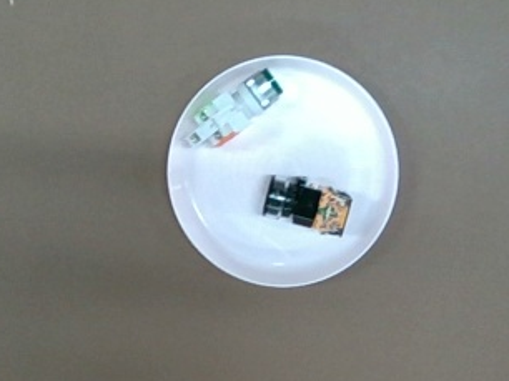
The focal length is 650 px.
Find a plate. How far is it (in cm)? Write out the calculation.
Pixel: (325, 133)
Edges: (201, 89), (363, 252)
Apparent size = √((363 − 201)² + (252 − 89)²) = 230 px
Real size ≈ 18.3 cm
Depth = focal length × real size ÷ apparent size = 650 × 18.3 ÷ 230 = 51.7 cm
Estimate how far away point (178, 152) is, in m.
0.517
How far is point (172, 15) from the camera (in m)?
0.507
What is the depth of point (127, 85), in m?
0.522
